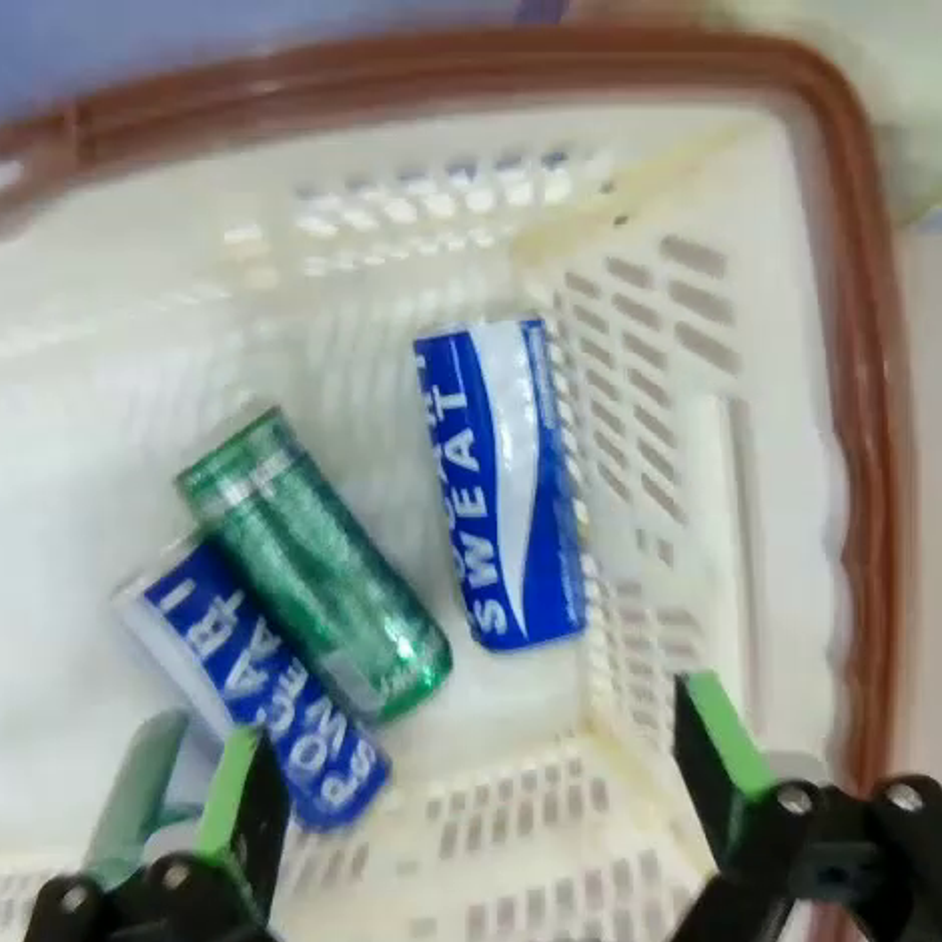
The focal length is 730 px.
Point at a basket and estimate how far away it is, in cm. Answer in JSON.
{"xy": [864, 383], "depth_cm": 12.2}
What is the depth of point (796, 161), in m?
0.115
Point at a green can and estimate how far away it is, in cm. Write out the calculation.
Location: (323, 572)
Endpoints: (221, 444), (416, 706)
Size in pixels = sqrt((416 - 221)^2 + (706 - 444)^2) = 327 px
Actual size ≈ 12.8 cm
Distance from the camera = focal length * actual size / size in pixels = 730 * 12.8 / 327 = 28.6 cm
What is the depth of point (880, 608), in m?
0.132
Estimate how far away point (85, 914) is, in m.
0.079
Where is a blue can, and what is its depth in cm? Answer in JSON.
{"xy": [500, 484], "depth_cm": 26.8}
